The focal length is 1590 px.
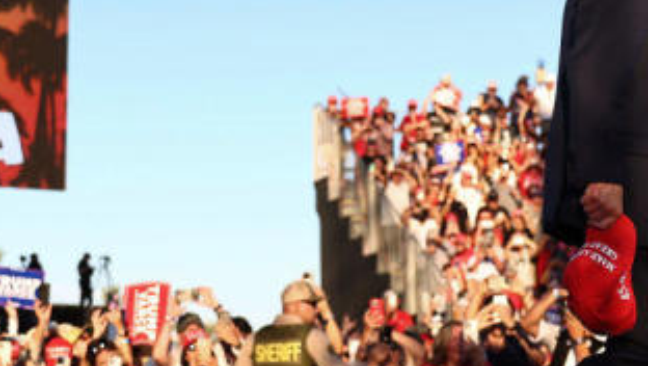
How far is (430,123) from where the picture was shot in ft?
82.6

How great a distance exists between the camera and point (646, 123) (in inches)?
159

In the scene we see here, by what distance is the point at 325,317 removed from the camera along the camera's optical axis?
39.1 ft

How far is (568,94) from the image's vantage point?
409 cm

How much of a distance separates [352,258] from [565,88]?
2235 cm

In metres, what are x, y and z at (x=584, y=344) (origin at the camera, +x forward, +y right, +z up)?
(10.80, 1.74, -1.07)

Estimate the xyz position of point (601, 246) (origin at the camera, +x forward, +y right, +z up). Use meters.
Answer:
(3.93, 0.67, -0.15)

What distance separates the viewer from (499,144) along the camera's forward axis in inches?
1010

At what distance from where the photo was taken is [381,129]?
87.2 ft

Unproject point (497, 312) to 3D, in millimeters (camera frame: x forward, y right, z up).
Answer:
(11592, 1246, -934)

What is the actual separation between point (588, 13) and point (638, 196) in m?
0.49

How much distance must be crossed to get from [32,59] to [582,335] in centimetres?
1643

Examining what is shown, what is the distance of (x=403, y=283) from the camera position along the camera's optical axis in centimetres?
2278

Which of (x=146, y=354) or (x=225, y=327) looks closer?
(x=225, y=327)

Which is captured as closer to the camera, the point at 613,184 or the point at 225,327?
the point at 613,184

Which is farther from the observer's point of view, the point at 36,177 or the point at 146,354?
the point at 36,177

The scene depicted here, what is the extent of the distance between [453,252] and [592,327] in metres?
17.6

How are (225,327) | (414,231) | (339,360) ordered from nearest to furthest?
1. (339,360)
2. (225,327)
3. (414,231)

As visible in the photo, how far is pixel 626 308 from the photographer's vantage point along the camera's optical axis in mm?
3950

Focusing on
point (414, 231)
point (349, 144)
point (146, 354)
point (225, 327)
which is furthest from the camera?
point (349, 144)

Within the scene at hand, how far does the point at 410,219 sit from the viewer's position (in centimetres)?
2341

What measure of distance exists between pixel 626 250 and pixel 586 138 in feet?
0.99

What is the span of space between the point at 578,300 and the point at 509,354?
24.9ft
